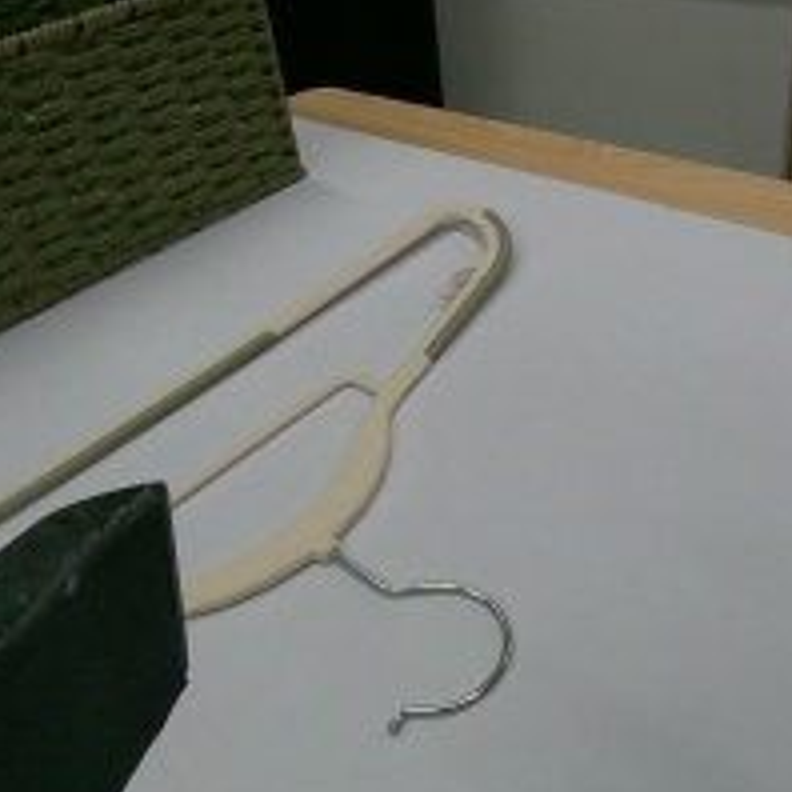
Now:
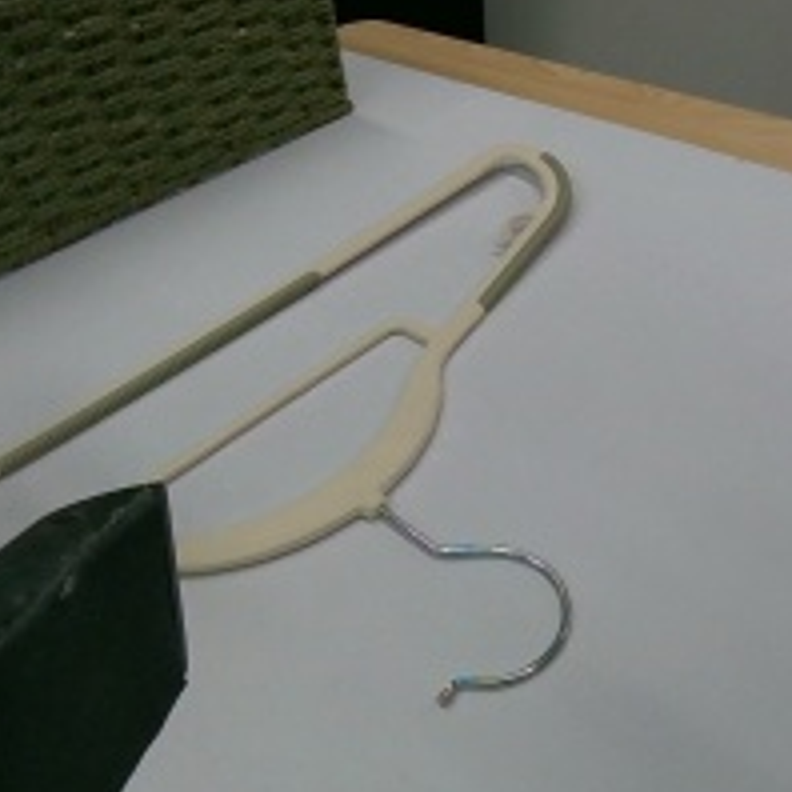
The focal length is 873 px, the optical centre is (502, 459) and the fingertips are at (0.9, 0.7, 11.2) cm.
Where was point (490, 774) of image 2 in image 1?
out of view
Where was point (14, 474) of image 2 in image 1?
out of view
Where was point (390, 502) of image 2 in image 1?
[342, 545]
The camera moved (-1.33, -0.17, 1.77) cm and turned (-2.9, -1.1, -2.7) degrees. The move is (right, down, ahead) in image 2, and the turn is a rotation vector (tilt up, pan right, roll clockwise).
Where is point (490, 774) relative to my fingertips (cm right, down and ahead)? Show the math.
In image 1: out of view, so can't triangulate
Depth by eye: about 21.3 cm
Right of the camera = (x - centre x) * depth / focal length = (490 - 502) * 21.3 / 873 = -0.3 cm
Down from the camera = (y - centre y) * depth / focal length = (774 - 459) * 21.3 / 873 = 7.7 cm
From the fingertips = (right, down, depth) - fingertips = (-0.3, 7.7, 21.3) - (0.9, 0.7, 11.2) = (-1.2, 7.0, 10.1) cm
Is that point where the fingertips would close? no
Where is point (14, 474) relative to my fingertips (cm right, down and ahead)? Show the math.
In image 1: out of view, so can't triangulate
Depth by eye: about 30.7 cm
Right of the camera = (x - centre x) * depth / focal length = (14 - 502) * 30.7 / 873 = -17.2 cm
Down from the camera = (y - centre y) * depth / focal length = (474 - 459) * 30.7 / 873 = 0.5 cm
From the fingertips = (right, down, depth) - fingertips = (-17.2, 0.5, 30.7) - (0.9, 0.7, 11.2) = (-18.1, -0.2, 19.5) cm
Is that point where the fingertips would close? no
